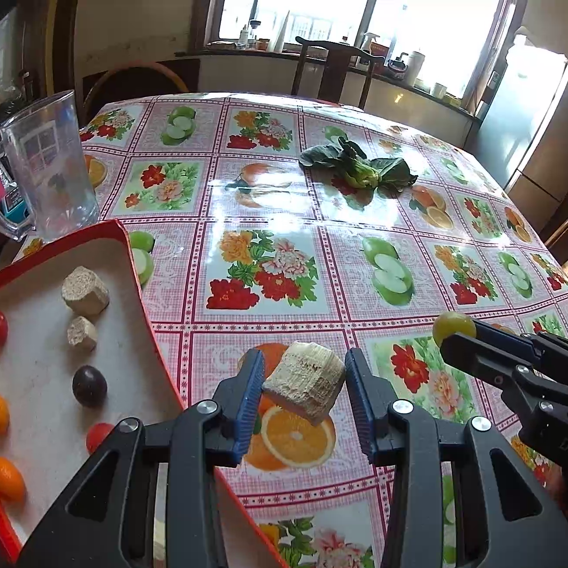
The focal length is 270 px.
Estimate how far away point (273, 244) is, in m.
0.251
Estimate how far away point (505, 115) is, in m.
1.021
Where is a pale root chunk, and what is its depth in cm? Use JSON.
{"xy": [306, 383], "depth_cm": 10.1}
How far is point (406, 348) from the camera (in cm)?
21.0
